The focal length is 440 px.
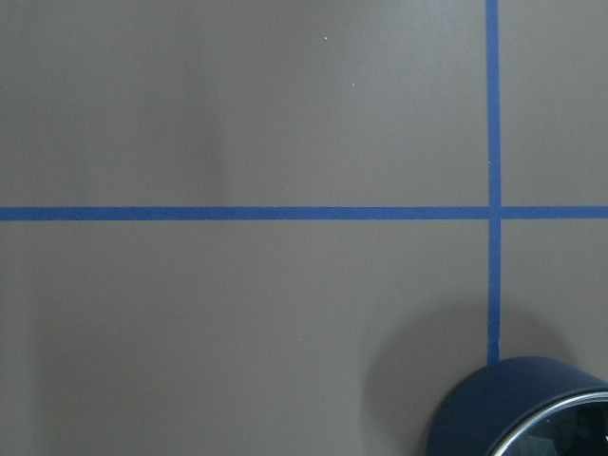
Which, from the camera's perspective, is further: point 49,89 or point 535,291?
point 535,291

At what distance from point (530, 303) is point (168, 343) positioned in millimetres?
283

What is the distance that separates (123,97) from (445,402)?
336 mm

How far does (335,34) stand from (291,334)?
229 mm

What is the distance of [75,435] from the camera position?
327 mm

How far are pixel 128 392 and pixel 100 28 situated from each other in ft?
0.879

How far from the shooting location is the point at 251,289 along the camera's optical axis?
33.3 centimetres

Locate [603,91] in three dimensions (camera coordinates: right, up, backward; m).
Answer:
(0.237, 0.109, -0.347)

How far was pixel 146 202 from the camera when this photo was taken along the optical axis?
32.5 cm

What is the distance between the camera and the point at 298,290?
336 mm

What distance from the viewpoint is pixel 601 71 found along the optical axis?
34.6 centimetres

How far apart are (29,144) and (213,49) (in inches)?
5.88

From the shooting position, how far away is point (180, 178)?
326 millimetres

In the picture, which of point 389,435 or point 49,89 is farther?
point 389,435

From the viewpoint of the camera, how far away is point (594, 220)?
0.350 metres

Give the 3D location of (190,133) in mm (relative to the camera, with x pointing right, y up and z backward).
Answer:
(-84, 71, -325)

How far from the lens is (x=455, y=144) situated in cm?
34.0

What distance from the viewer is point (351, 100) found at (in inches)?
13.10

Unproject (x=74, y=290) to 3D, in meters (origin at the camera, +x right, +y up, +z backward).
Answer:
(-0.168, -0.044, -0.323)

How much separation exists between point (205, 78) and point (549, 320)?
1.070 ft
